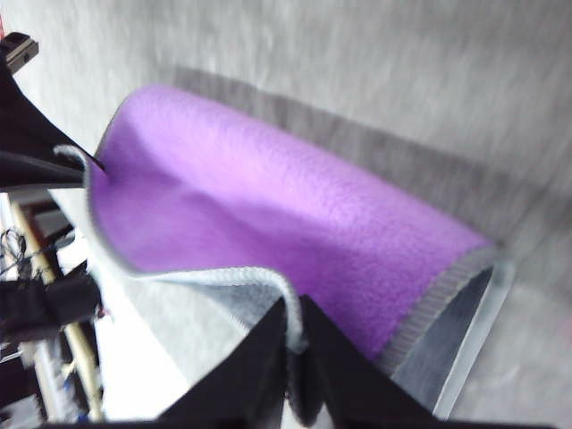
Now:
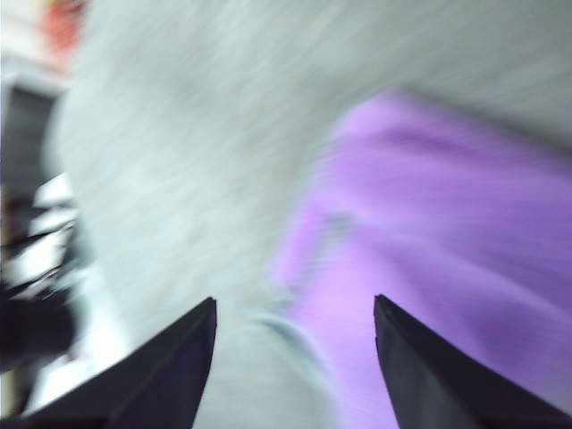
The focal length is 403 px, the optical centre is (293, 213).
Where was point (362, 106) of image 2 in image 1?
[147, 100]
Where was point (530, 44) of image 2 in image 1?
[214, 35]
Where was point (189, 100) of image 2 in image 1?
[88, 99]
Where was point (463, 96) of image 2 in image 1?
[200, 76]
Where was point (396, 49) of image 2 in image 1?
[166, 44]
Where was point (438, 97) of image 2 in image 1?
[192, 79]
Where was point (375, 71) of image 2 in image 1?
[163, 63]
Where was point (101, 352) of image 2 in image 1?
[112, 303]
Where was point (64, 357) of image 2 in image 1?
[94, 315]
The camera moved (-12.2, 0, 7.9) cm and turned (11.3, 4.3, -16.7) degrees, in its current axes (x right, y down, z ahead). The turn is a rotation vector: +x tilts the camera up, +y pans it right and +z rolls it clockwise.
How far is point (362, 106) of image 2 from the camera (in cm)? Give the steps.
Match in image 1: (147, 100)
Lens distortion: small
With the camera's turn undone = (147, 100) rotated by (-11.3, -4.3, 16.7) degrees = (147, 139)
Disparity in x = 147 - 362 = -215 px
Pixels from centre = 147 - 293 = -146 px
Depth = (focal length · move right - pixels from centre · move ahead) / disparity = (403 · (-12.2) - (-146) · 7.9) / (-215) = (-4916.6 - (-1153.4)) / (-215) = -3763.2 / (-215) = 17.5 cm
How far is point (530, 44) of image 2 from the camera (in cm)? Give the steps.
Match in image 1: (214, 35)
Lens distortion: small
With the camera's turn undone = (214, 35) rotated by (-11.3, -4.3, 16.7) degrees = (230, 103)
Disparity in x = 230 - 530 = -300 px
Pixels from centre = 230 - 293 = -63 px
Depth = (focal length · move right - pixels from centre · move ahead) / disparity = (403 · (-12.2) - (-63) · 7.9) / (-300) = (-4916.6 - (-497.7)) / (-300) = -4418.9 / (-300) = 14.7 cm
